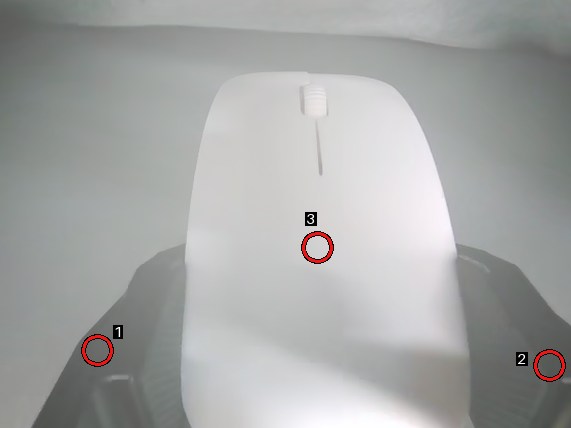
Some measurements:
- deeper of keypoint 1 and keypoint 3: Keypoint 3
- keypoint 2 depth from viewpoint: 2.4 in
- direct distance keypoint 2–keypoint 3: 1.7 in
